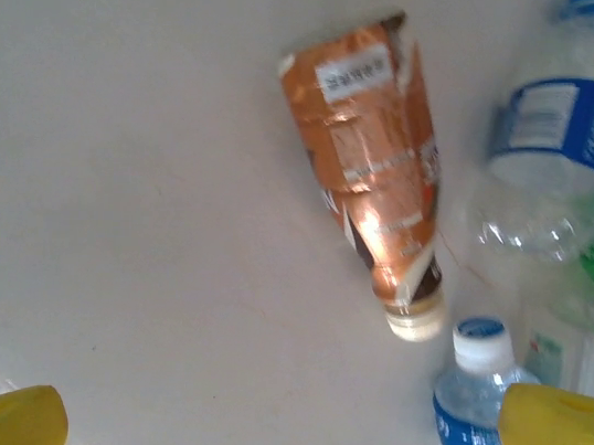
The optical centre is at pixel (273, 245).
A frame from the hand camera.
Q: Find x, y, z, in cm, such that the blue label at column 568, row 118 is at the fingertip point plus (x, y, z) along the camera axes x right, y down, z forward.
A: 14.3, -9.7, 11.7
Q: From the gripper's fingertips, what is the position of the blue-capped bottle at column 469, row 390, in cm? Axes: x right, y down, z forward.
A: 11.0, 4.7, 15.1
